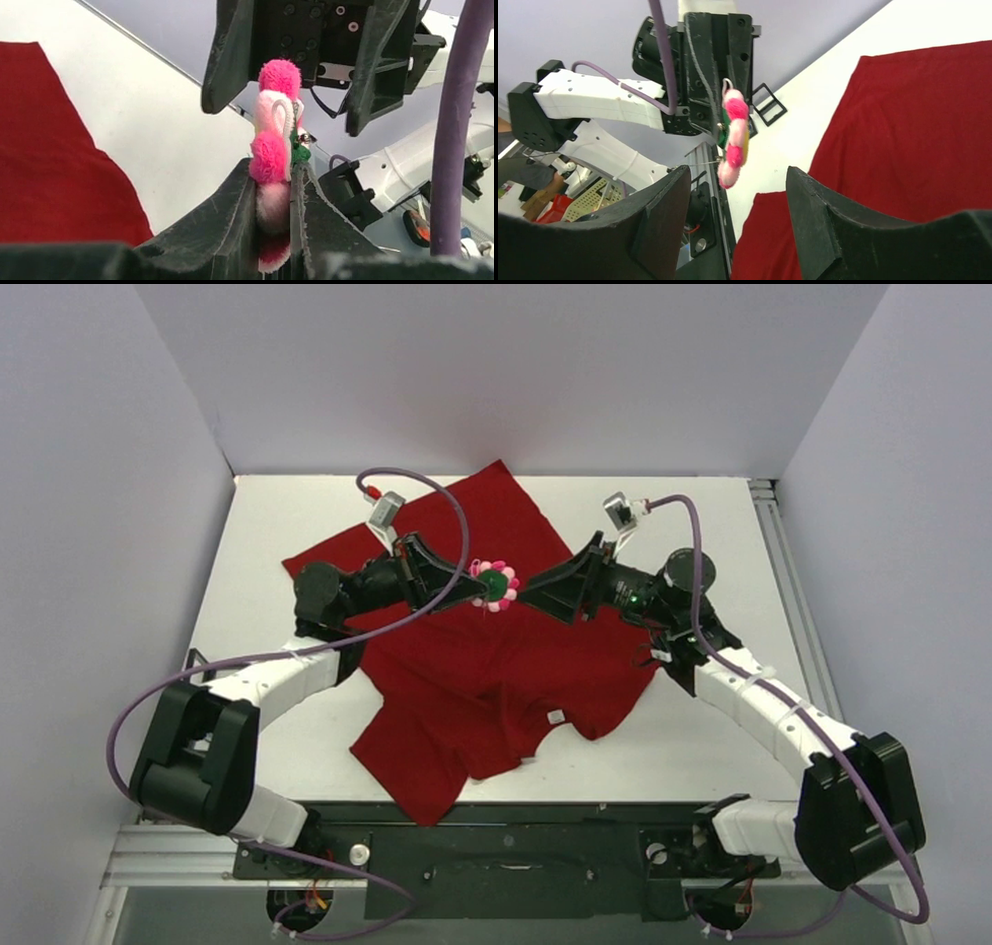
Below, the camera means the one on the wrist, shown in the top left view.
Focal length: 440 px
* **the spot at pixel 262,243 depth (from camera):** 4.7 inches
* **direct distance the brooch at pixel 274,119–the spot at pixel 22,69:** 19.5 inches
* **3D dist the spot at pixel 238,87 to the spot at pixel 429,27:** 9.3 inches
* **extra camera distance the brooch at pixel 274,119 compared to the spot at pixel 201,253:** 2.0 inches
